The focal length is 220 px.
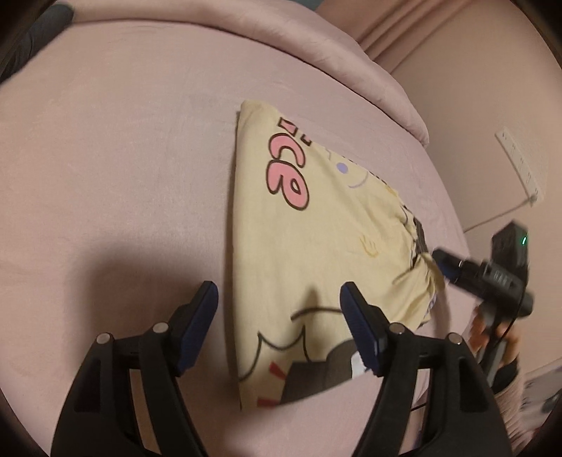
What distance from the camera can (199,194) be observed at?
0.160 m

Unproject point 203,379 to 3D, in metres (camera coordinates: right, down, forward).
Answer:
(-0.049, 0.094, 0.107)

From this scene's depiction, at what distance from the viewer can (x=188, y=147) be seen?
0.551ft

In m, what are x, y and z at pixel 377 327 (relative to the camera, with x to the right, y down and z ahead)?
(0.039, 0.039, 0.076)

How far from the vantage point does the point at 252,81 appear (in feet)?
0.878

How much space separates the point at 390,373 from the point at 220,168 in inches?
7.21

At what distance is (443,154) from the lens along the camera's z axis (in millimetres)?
934

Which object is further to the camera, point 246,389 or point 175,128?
point 175,128

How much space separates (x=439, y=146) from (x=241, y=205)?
1.344m

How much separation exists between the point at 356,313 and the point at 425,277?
203 millimetres

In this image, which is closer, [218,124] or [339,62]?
[218,124]

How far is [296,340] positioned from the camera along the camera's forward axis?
0.117 m

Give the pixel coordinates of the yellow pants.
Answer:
[308,246]

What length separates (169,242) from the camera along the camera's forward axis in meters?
0.134

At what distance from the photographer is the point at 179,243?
138 mm

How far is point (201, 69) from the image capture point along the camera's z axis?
223 mm

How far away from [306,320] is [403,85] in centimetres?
169.4

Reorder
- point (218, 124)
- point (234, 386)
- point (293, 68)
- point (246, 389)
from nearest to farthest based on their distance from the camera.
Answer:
1. point (246, 389)
2. point (234, 386)
3. point (218, 124)
4. point (293, 68)

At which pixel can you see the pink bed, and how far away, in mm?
[122, 157], 133 mm
